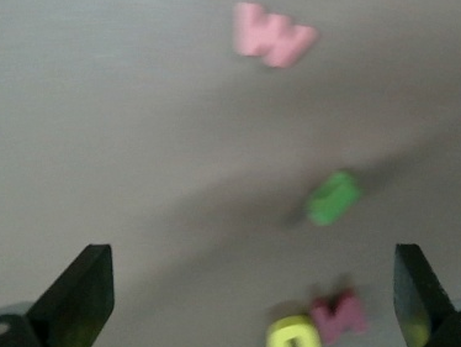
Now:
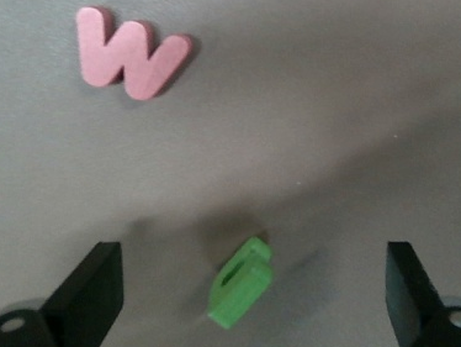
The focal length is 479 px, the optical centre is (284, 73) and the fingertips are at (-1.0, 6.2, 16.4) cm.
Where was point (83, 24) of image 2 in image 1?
[240, 13]
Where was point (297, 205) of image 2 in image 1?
[374, 151]
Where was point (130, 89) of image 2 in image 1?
[271, 59]
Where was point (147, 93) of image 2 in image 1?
[283, 62]
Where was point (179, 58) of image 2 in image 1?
[307, 41]
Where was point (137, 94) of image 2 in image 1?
[276, 62]
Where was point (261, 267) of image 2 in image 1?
[350, 187]
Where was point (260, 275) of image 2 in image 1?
[349, 192]
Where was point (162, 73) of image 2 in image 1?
[295, 50]
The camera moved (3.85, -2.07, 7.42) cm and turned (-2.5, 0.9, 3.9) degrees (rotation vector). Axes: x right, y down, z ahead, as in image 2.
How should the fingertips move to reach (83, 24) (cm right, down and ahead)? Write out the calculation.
In image 1: (240, 13)
Lens distortion: small
With the camera's turn undone = (240, 13) rotated by (2.5, -0.9, -3.9) degrees = (227, -5)
Parallax in x = 227 - 83 = 144 px
Pixels from centre = 227 - 284 = -57 px
Depth = (focal length * move right - pixels from centre * move ahead) / parallax = (479 * 3.85 - (-57) * 7.42) / 144 = (1844.15 - (-422.94)) / 144 = 2267.09 / 144 = 15.7 cm
Right of the camera = (x - centre x) * depth / focal length = (83 - 284) * 15.7 / 479 = -6.6 cm
Down from the camera = (y - centre y) * depth / focal length = (24 - 73) * 15.7 / 479 = -1.6 cm
Offset = (right, down, depth) - fingertips = (-6.6, -1.6, 15.7) - (-1.0, 6.2, 16.4) = (-5.6, -7.8, -0.7) cm
Would closing now pinch that exact spot? no
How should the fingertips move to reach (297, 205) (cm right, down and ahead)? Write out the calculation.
In image 1: (374, 151)
Lens distortion: small
With the camera's turn undone = (374, 151) rotated by (2.5, -0.9, -3.9) degrees = (370, 124)
Parallax in y = 124 - 205 = -81 px
Pixels from centre = 124 - 73 = 51 px
Depth = (focal length * move down - pixels from centre * move ahead) / parallax = (479 * (-2.07) - 51 * 7.42) / (-81) = (-991.53 - 378.42) / (-81) = -1369.95 / (-81) = 16.9 cm
Right of the camera = (x - centre x) * depth / focal length = (297 - 284) * 16.9 / 479 = 0.5 cm
Down from the camera = (y - centre y) * depth / focal length = (205 - 73) * 16.9 / 479 = 4.7 cm
Offset = (right, down, depth) - fingertips = (0.5, 4.7, 16.9) - (-1.0, 6.2, 16.4) = (1.5, -1.5, 0.5) cm
Would closing now pinch that exact spot? maybe
